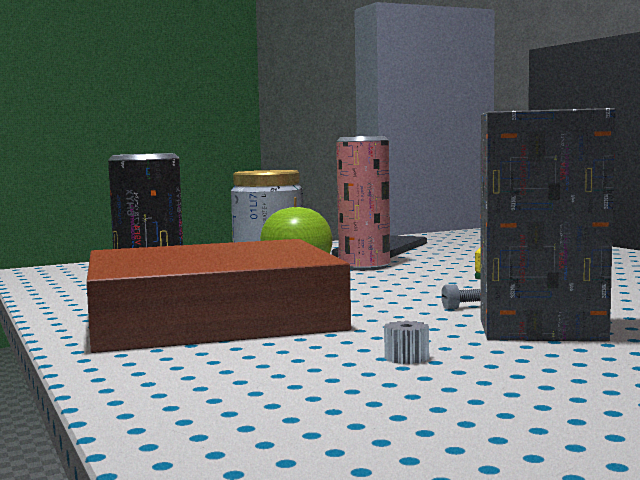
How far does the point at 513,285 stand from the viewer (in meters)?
0.51

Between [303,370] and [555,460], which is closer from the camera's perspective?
[555,460]

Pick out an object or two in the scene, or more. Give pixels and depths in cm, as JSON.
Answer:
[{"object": "gear", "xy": [406, 342], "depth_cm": 46.8}]

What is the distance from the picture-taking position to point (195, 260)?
22.62 inches

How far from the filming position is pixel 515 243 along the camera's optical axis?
506 millimetres

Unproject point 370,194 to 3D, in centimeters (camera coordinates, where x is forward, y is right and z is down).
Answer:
(78.7, 5.0, -4.5)

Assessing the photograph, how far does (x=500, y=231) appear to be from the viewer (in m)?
0.51

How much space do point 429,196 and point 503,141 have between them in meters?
1.68

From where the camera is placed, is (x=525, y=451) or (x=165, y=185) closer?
(x=525, y=451)

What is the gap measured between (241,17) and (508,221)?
4105mm

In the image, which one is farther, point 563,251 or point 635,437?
point 563,251

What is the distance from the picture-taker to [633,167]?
3.314 feet

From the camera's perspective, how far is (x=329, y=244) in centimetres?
77.6

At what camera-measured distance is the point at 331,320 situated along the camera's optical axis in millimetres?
547

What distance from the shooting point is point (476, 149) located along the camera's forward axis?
2.22m

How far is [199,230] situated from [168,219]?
141.28 inches

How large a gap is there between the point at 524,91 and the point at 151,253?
2.94 meters

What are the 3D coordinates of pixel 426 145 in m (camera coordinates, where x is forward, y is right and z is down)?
(2.147, 0.288, -0.255)
